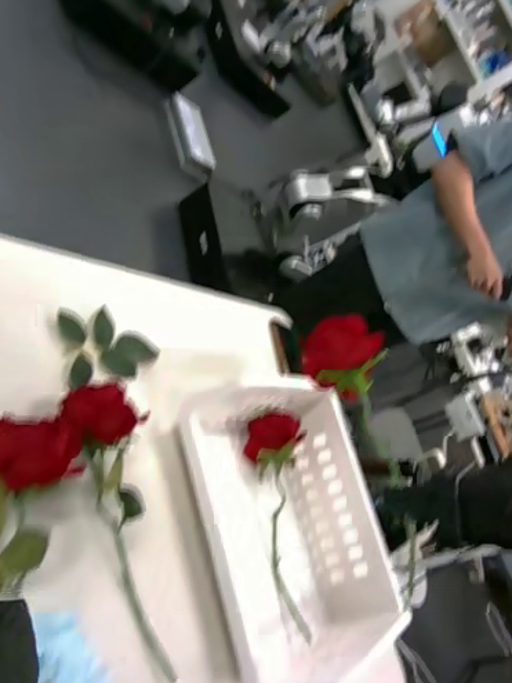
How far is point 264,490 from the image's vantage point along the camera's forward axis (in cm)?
78.1

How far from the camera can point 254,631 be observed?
0.602 metres

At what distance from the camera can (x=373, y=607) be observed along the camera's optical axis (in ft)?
2.515

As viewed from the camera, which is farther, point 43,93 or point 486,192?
point 43,93

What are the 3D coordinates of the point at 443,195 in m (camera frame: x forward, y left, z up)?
(1.292, -0.454, 0.354)

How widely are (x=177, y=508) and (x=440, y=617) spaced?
2.801 m

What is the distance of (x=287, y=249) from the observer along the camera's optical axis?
2345 millimetres

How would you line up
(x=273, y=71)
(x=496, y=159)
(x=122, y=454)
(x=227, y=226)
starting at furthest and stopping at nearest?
(x=273, y=71), (x=227, y=226), (x=496, y=159), (x=122, y=454)

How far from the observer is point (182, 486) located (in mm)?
665

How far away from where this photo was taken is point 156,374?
70.9 centimetres

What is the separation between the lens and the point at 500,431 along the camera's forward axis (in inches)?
102.06

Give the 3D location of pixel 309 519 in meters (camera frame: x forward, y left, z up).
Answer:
(0.834, -0.084, -0.277)

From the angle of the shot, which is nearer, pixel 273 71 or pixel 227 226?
pixel 227 226

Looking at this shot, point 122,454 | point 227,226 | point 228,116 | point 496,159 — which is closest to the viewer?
point 122,454

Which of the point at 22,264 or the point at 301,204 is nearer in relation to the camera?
the point at 22,264

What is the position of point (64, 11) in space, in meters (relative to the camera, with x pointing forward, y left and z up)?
(2.315, 0.809, 1.398)

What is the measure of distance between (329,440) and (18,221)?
50.37 inches

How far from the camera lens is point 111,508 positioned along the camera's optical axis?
1.864ft

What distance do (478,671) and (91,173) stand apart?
3.180 metres

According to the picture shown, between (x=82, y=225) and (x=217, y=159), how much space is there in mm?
1297

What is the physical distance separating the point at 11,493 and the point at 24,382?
0.421 ft

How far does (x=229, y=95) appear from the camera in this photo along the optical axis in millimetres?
3499

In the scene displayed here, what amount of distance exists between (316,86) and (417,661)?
15.242 ft
